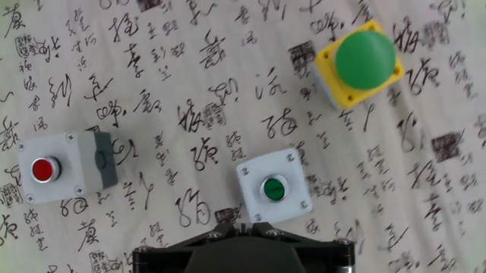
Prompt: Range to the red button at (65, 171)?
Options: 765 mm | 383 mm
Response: 383 mm

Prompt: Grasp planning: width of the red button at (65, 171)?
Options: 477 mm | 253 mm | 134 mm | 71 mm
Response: 71 mm

